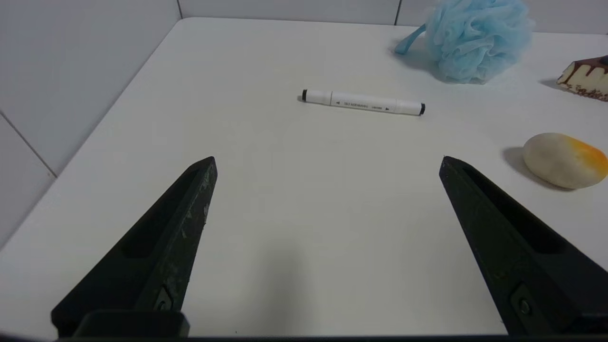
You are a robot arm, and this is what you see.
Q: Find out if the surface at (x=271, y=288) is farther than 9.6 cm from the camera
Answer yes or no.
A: Yes.
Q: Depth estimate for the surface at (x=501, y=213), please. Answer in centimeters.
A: 9.0
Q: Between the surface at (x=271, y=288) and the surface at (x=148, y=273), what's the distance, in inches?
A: 7.0
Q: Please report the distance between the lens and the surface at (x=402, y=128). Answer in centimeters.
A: 35.9
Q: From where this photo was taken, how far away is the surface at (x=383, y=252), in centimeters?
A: 25.3
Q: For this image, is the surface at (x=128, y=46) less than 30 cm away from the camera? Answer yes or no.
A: No.
